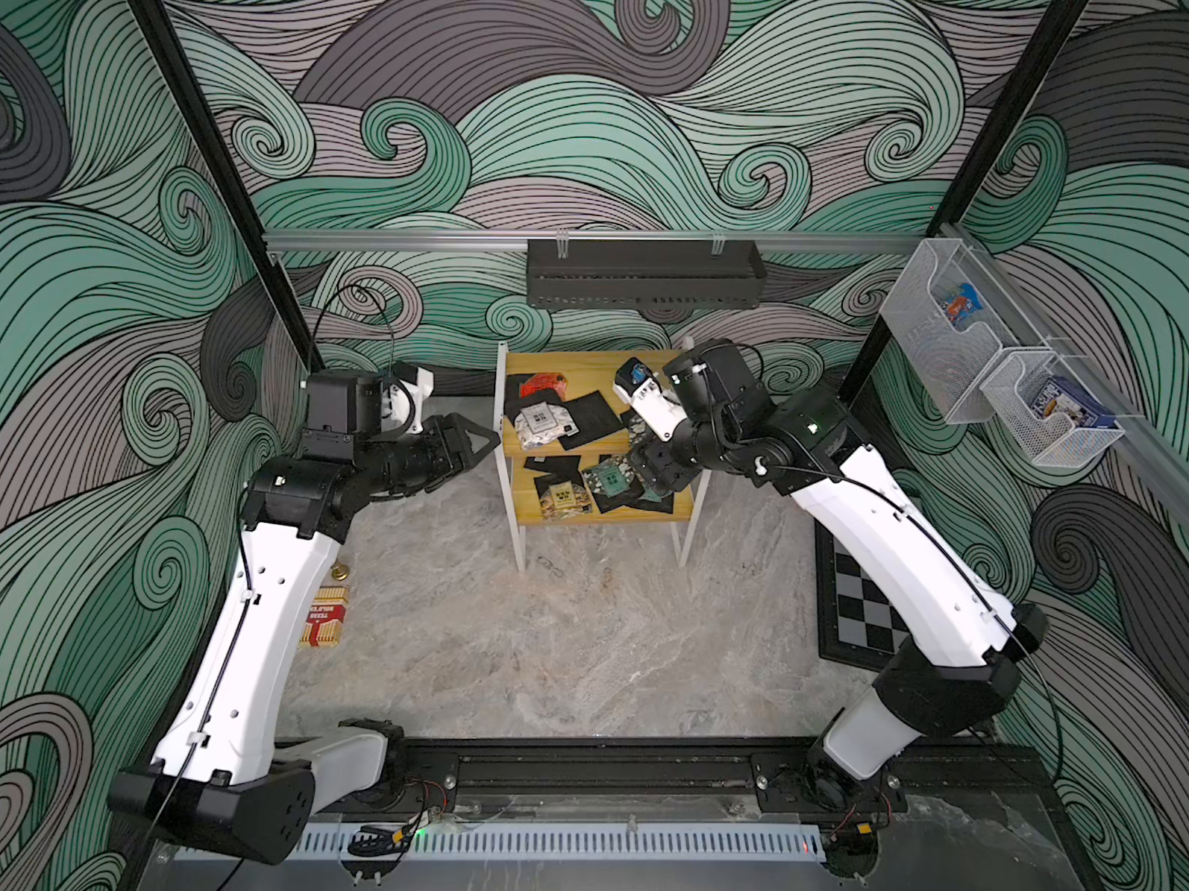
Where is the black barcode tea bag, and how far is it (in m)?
(559, 473), 0.901 m
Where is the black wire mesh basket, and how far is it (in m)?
(570, 274), 0.971 m
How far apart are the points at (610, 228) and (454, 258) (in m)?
0.30
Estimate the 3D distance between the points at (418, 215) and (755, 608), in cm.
89.6
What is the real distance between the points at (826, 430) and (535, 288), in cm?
58.8
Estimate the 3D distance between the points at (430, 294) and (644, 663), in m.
0.79
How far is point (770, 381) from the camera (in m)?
1.26
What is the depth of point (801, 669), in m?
0.85
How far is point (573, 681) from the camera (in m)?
0.84
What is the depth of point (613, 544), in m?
1.00
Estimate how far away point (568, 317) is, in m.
1.12
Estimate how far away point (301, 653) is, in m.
0.87
